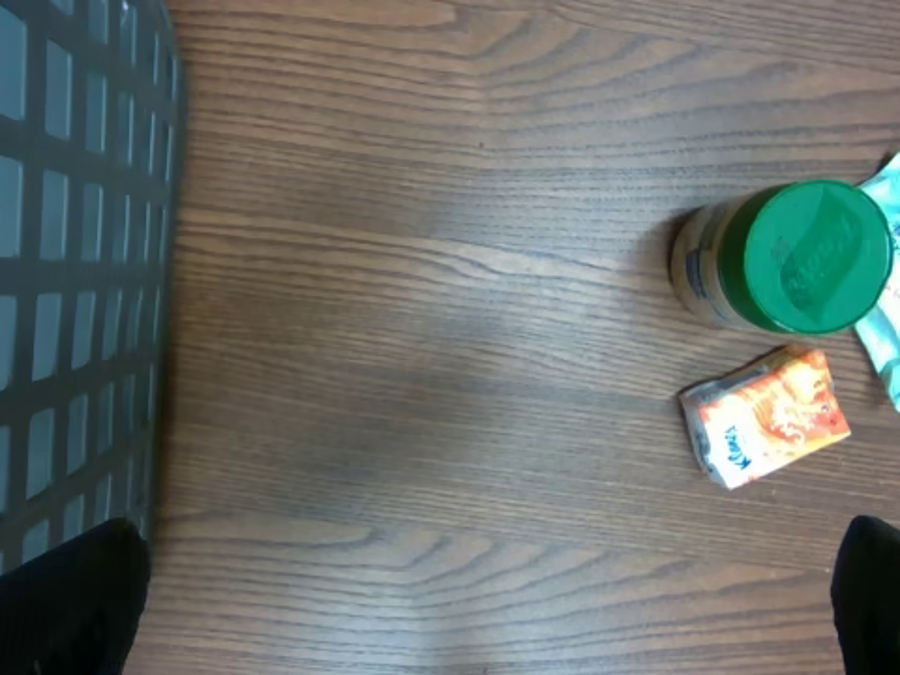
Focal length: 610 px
Q: the orange packet how wide
A: 53 mm
Q: Tell me how far into the scene the green lid sits, measured from the camera.
A: 238 mm
Q: How long is the orange packet please?
A: 77 mm
